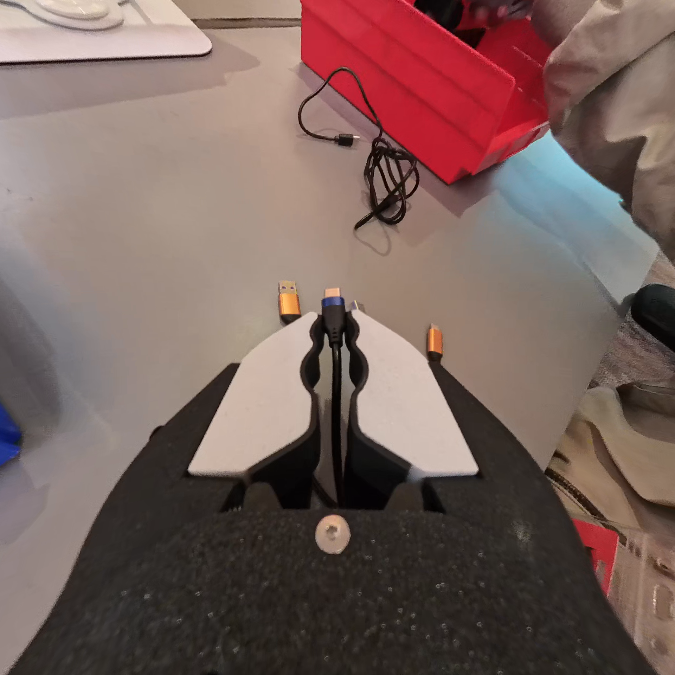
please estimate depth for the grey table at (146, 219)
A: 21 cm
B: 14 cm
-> A: 21 cm
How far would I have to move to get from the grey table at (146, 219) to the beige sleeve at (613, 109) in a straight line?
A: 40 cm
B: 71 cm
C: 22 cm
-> A: 40 cm
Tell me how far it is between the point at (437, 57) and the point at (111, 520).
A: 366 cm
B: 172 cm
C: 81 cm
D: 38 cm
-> D: 38 cm
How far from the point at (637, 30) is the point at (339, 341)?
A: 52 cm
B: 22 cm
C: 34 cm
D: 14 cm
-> C: 34 cm
